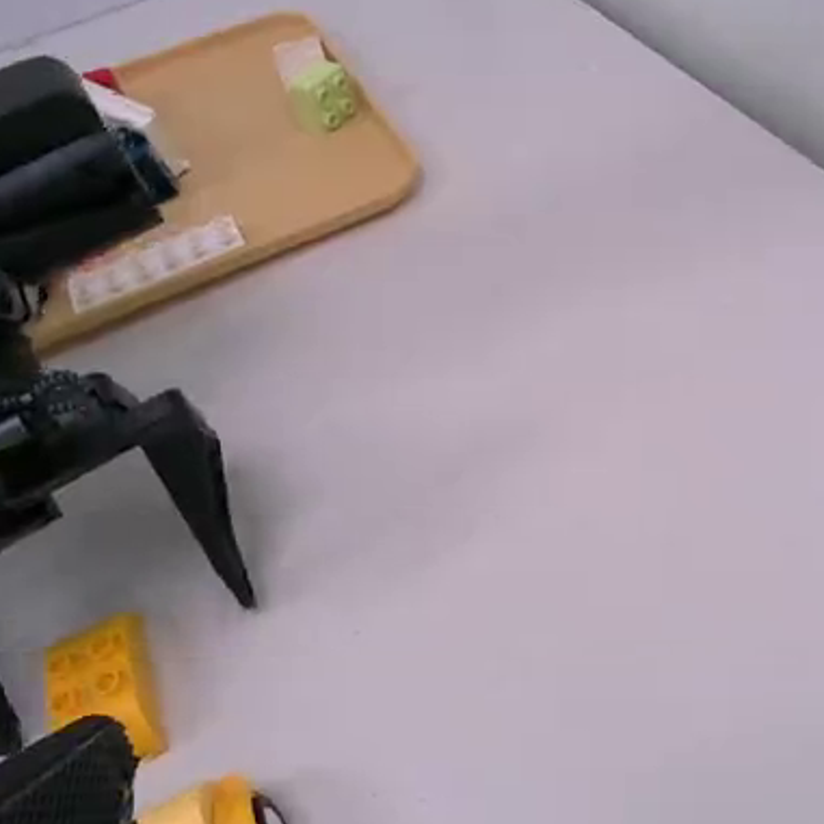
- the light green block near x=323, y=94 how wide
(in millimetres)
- From the image, the width of the light green block near x=323, y=94 is estimated at 40 millimetres.
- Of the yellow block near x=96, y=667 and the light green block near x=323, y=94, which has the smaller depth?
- In the depth comparison of the yellow block near x=96, y=667 and the light green block near x=323, y=94, the closer one is the yellow block.
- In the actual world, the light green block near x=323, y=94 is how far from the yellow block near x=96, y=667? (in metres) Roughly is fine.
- The yellow block near x=96, y=667 lies at a distance from the light green block near x=323, y=94 of about 0.37 metres.
